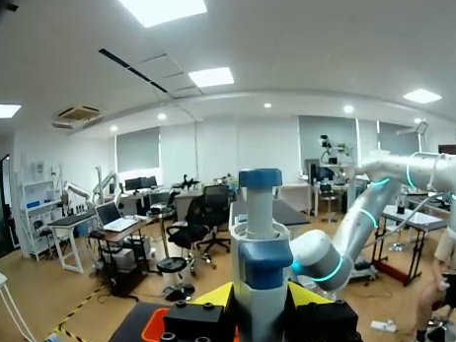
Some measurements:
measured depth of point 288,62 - 246.5 centimeters
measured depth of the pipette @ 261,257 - 7.1 centimeters
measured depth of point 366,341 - 87.7 centimeters
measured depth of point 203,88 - 342.3 centimeters
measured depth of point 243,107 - 440.0 centimeters
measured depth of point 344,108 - 408.4 centimeters
